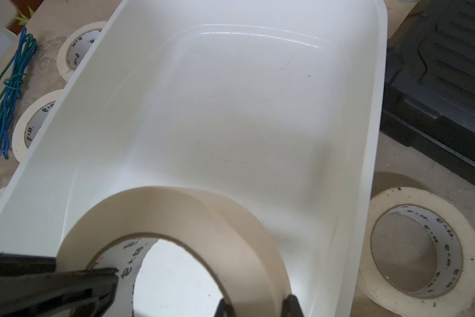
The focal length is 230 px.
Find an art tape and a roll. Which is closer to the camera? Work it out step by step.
Art tape: at (73, 50), depth: about 36.5 cm
Roll: at (446, 296), depth: about 20.3 cm
Compare the depths: 20.3 < 36.5
Closer to the camera: roll
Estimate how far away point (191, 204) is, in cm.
8.6
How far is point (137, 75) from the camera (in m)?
0.328
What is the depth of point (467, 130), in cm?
21.2
